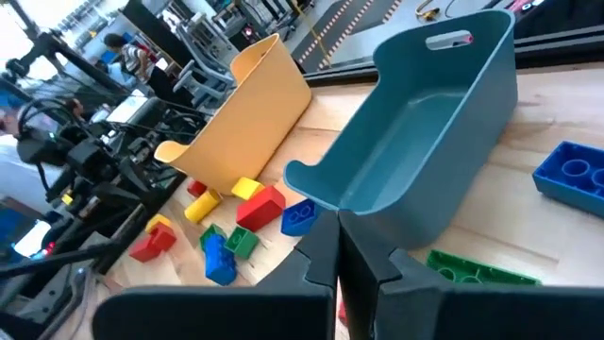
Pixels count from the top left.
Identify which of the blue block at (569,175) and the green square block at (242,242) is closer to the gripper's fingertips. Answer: blue block
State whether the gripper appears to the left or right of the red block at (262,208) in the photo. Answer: right
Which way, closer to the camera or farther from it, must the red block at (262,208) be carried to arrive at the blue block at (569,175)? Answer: closer
